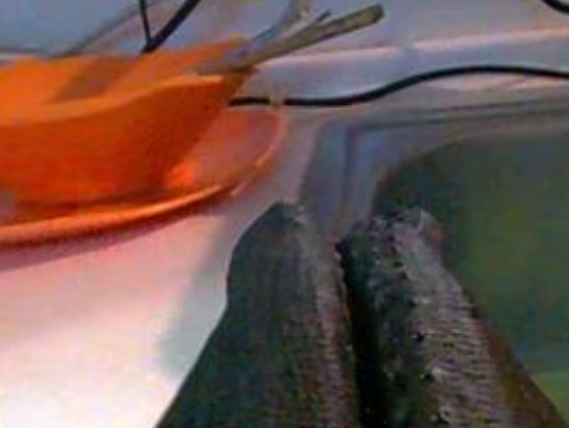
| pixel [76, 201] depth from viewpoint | 0.427 metres |
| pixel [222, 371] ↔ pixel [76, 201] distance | 0.371 metres |
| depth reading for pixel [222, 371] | 0.069 metres |
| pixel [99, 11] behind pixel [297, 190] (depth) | 0.164 metres |
